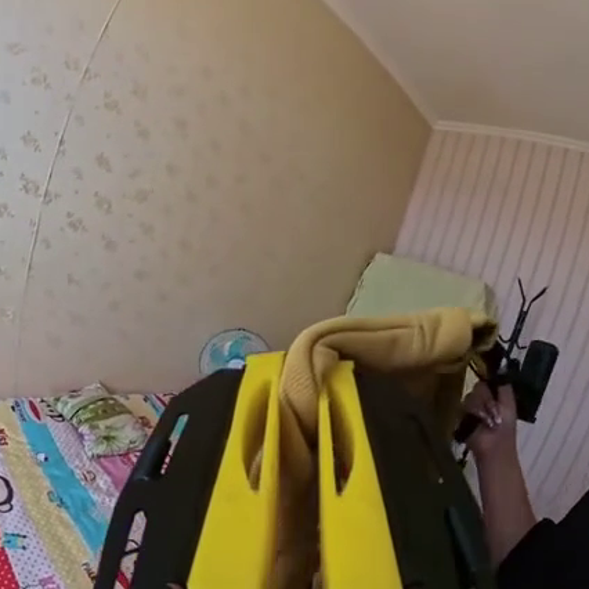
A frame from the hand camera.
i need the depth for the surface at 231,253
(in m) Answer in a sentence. The camera's distance to the surface at 231,253 comes out to 2.09 m.
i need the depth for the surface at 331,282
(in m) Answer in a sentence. The camera's distance to the surface at 331,282 comes out to 2.82 m.
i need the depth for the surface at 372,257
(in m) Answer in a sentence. The camera's distance to the surface at 372,257 comes out to 3.10 m.
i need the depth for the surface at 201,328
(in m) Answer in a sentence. The camera's distance to the surface at 201,328 comes out to 2.09 m.
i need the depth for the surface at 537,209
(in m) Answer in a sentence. The camera's distance to the surface at 537,209 comes out to 2.59 m.
